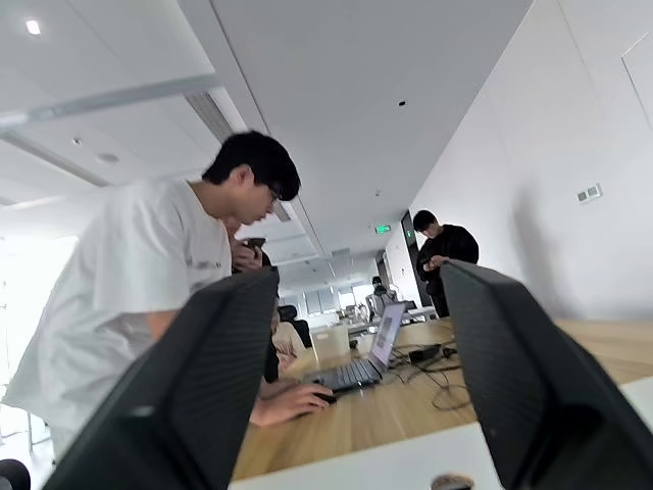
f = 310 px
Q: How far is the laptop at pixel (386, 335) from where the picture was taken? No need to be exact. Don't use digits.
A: one hundred fourteen centimetres
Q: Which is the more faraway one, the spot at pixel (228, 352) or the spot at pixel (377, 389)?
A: the spot at pixel (377, 389)
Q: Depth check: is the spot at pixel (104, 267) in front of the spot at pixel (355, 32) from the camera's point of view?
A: yes
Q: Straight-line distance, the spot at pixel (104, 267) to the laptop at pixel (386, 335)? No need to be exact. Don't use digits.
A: eighty-six centimetres
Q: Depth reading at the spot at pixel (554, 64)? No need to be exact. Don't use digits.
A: one hundred fifty-six centimetres
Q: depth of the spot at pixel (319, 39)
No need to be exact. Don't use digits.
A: one hundred fifty-nine centimetres
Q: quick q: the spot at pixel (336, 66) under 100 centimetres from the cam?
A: no
